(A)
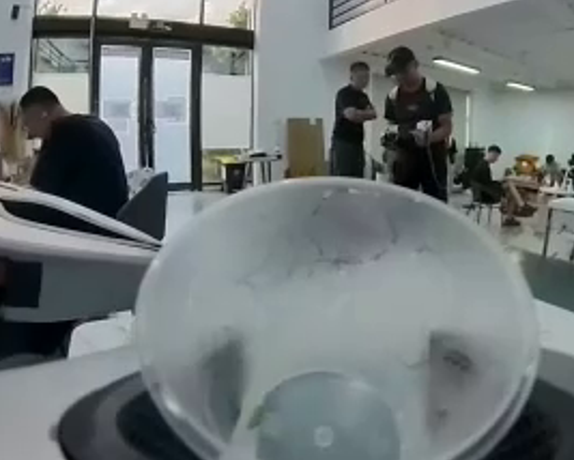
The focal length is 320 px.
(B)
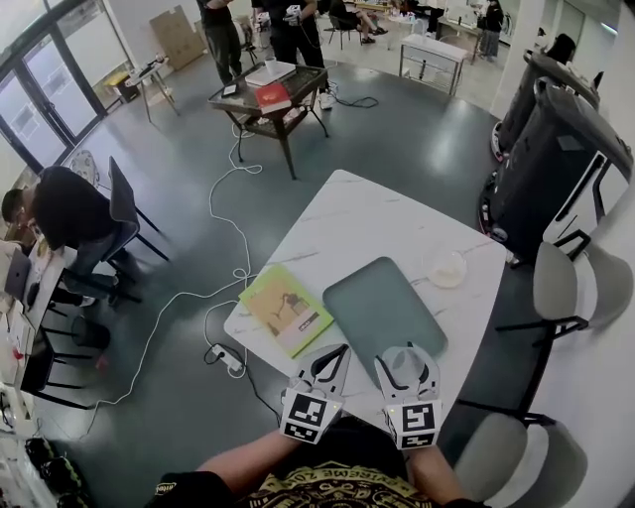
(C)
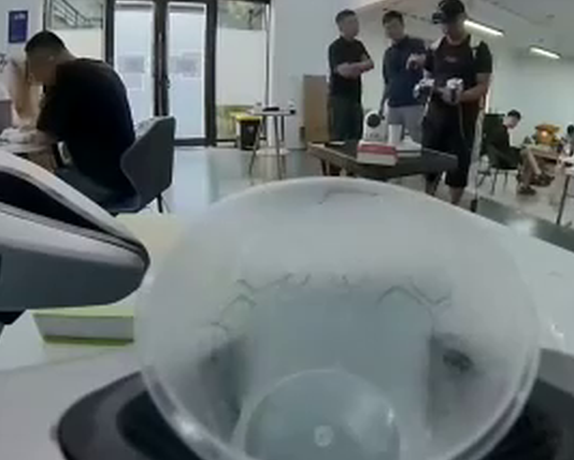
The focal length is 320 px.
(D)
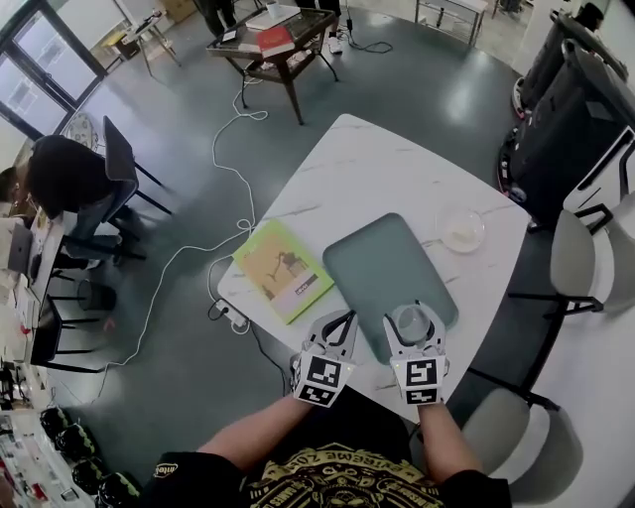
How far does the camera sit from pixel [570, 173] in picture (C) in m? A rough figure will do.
2.1 m.
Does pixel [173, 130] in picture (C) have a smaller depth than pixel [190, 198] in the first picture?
Yes.
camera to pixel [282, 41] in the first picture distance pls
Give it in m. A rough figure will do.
5.0 m.
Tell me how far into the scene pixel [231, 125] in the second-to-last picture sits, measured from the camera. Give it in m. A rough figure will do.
5.4 m.
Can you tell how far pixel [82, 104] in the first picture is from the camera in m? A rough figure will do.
4.5 m.
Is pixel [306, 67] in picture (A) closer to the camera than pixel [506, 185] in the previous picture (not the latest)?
No.
